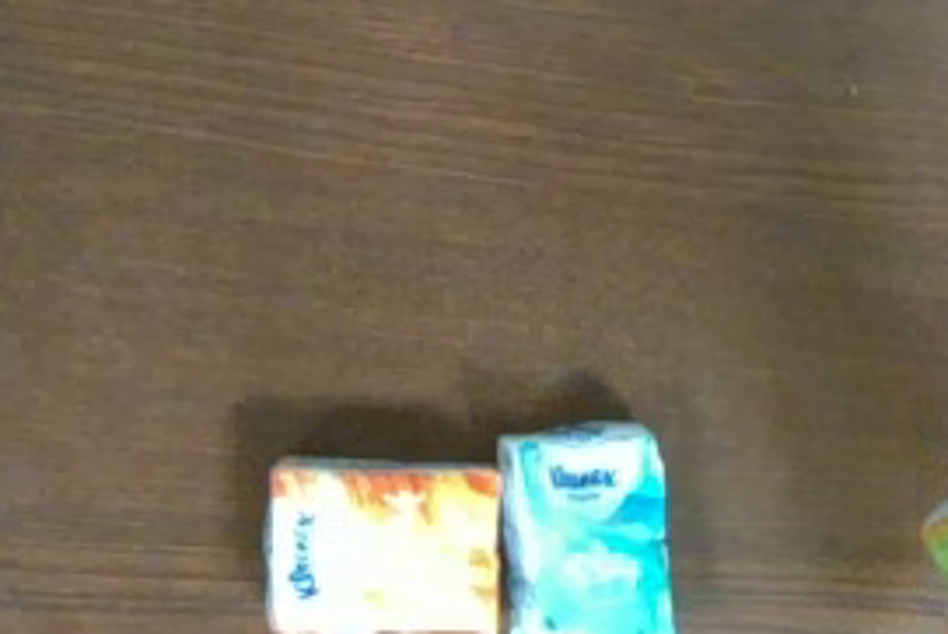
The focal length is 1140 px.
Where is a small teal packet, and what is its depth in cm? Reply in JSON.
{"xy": [582, 474], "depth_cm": 37.1}
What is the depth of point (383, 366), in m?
0.405
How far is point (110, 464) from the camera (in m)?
0.388
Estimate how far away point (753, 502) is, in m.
0.407
